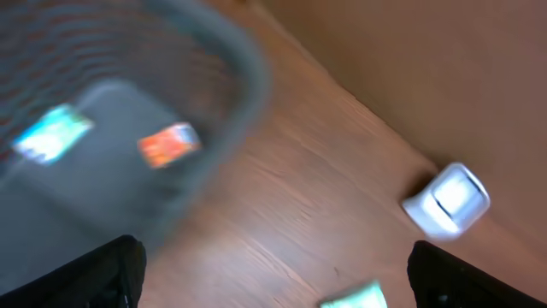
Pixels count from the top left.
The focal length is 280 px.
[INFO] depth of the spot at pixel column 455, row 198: 53.8 cm
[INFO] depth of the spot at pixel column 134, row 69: 42.9 cm
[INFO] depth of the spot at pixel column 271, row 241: 50.2 cm
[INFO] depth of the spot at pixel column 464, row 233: 61.0 cm
